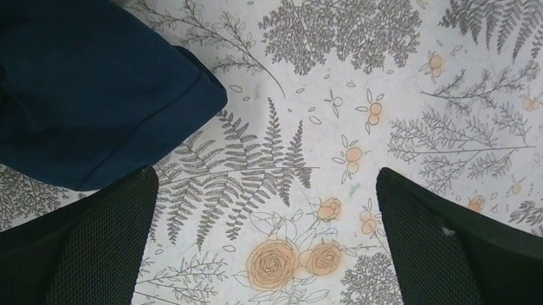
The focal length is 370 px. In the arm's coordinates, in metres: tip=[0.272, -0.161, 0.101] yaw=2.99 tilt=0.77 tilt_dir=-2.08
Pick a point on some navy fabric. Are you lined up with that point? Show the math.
Navy fabric: pixel (46, 79)
Spot straight below the gripper: (222, 133)
Gap right in the image: about -0.091 m
Gap up in the image: about 0.036 m
Image right, in the arm's axes = (cos(yaw), sin(yaw)) = (cos(2.99), sin(2.99)) = (-0.989, 0.151)
Image up, in the arm's axes = (-sin(yaw), cos(yaw)) = (-0.151, -0.989)
Move = gap right * image right + gap up * image up = -0.091 * (-0.989, 0.151) + 0.036 * (-0.151, -0.989) = (0.085, -0.049) m
Goal = tip + move = (0.272, -0.161) + (0.085, -0.049) = (0.357, -0.210) m
Length of the move = sqrt(0.085^2 + (-0.049)^2) = 0.098 m
Lined up (within 0.02 m)? 0.098 >= 0.02, so no
